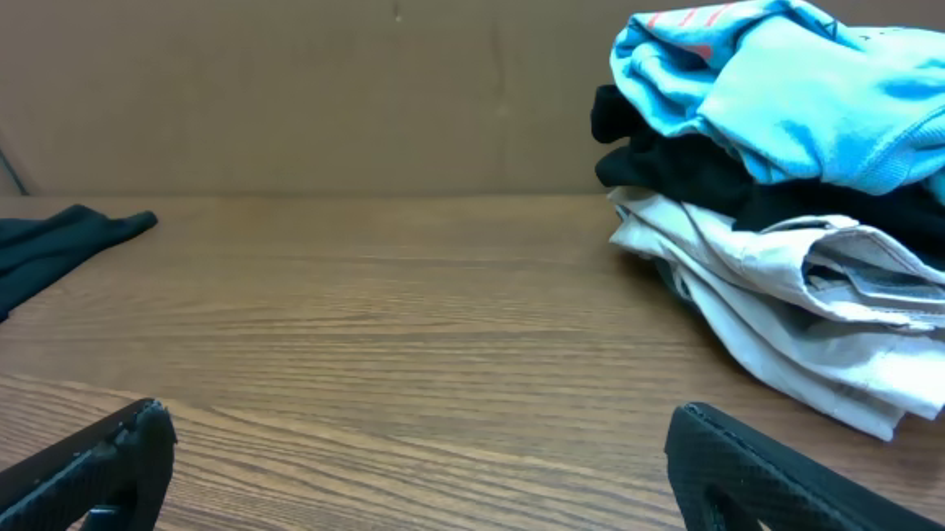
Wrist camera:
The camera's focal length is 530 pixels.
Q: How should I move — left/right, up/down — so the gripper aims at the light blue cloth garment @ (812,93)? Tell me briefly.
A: 0.207 meters right and 0.025 meters up should do it.
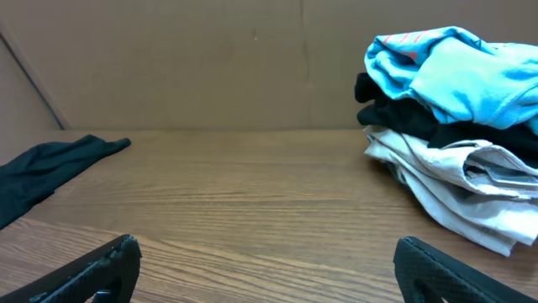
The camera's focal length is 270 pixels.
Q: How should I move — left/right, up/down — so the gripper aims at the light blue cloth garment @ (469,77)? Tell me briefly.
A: 0.207 meters right and 0.025 meters up should do it.
